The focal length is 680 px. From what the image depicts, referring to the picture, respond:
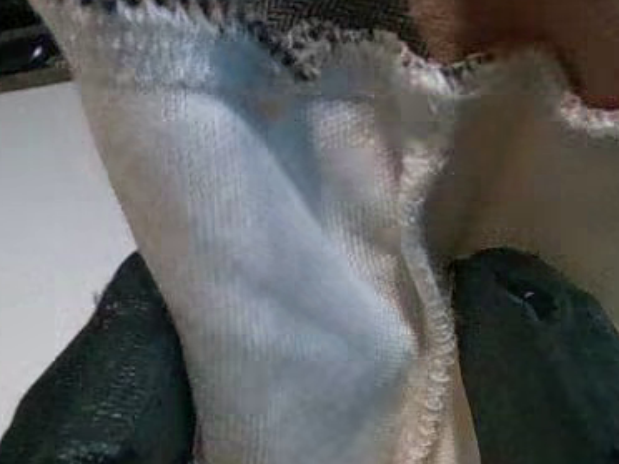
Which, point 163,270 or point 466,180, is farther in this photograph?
point 466,180

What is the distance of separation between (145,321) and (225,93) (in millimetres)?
26

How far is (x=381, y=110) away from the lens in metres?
0.08

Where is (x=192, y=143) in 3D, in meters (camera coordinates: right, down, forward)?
(-0.011, -0.008, 0.062)

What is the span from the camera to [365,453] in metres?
0.09

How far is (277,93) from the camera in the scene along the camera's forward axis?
0.07m

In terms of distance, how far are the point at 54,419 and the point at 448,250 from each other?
0.190ft

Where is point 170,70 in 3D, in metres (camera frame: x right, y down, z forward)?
(-0.012, -0.015, 0.061)

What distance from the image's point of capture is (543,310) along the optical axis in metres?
0.08

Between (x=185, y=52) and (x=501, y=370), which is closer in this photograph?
(x=185, y=52)

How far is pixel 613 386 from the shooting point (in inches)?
2.61

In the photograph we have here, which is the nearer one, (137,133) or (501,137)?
(137,133)

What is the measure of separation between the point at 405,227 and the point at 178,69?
38 mm

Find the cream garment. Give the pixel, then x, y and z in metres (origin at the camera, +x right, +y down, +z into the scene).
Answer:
(302,380), at (-0.001, 0.017, 0.077)

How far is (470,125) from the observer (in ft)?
0.27

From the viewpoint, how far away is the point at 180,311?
7.0 centimetres

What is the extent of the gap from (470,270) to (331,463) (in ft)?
0.10

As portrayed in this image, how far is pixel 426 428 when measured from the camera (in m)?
0.10
